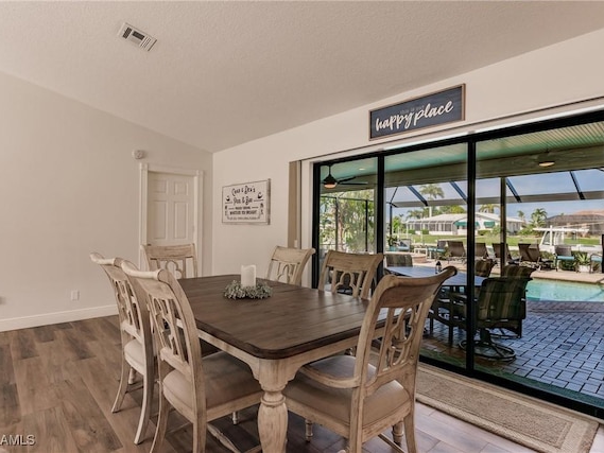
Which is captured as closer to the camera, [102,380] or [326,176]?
[102,380]

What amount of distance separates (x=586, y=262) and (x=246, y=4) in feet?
9.42

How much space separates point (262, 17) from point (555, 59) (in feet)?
6.30

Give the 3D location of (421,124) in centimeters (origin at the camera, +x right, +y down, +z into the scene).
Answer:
(98, -83, 280)

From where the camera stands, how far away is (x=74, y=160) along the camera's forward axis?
433 cm

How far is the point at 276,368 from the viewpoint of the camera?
1.31 metres

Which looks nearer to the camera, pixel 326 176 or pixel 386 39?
pixel 386 39

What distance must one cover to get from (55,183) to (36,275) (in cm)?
113

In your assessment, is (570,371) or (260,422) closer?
(260,422)

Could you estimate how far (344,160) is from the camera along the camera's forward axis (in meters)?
3.78

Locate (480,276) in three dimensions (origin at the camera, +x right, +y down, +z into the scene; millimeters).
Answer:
(1429, 400, 2756)

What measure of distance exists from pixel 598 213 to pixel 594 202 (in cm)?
8

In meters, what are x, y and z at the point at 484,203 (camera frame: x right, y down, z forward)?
(1.45, -0.19, 2.73)

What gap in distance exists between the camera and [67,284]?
4.29 m

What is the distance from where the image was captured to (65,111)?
14.0 ft

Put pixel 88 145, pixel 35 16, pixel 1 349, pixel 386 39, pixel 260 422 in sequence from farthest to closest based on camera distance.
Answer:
pixel 88 145 > pixel 1 349 > pixel 35 16 > pixel 386 39 > pixel 260 422

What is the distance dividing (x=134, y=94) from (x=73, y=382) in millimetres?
2986

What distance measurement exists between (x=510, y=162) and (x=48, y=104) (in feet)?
16.4

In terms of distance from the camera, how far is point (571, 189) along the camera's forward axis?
2.39m

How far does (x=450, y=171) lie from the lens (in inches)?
116

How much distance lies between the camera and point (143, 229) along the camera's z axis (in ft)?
15.9

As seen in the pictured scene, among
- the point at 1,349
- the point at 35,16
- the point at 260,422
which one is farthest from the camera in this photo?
the point at 1,349

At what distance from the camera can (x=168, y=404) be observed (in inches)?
67.8
